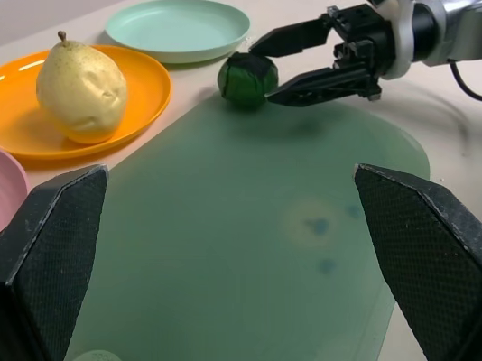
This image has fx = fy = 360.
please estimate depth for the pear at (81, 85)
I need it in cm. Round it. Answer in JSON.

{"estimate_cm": 27}

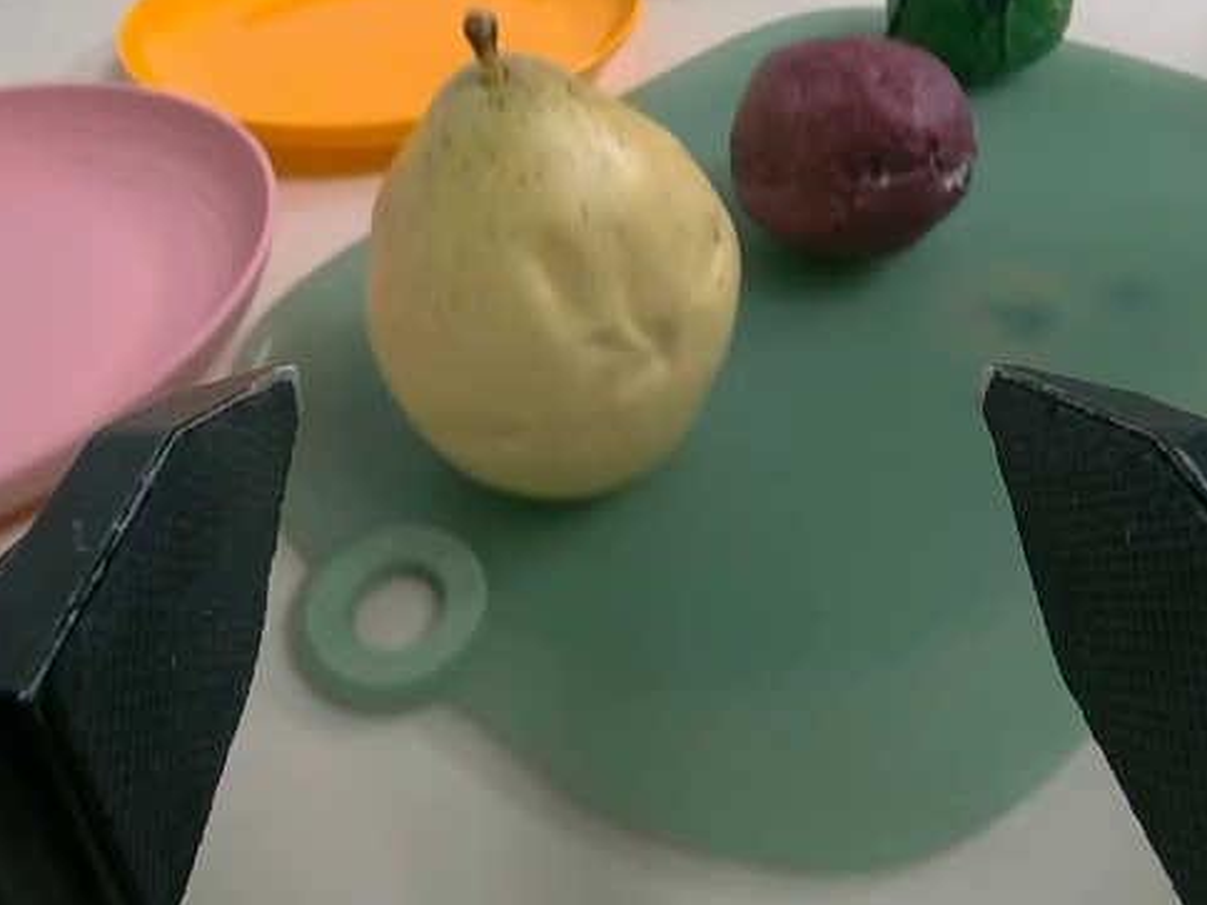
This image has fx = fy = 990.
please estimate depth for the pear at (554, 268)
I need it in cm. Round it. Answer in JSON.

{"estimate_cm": 16}

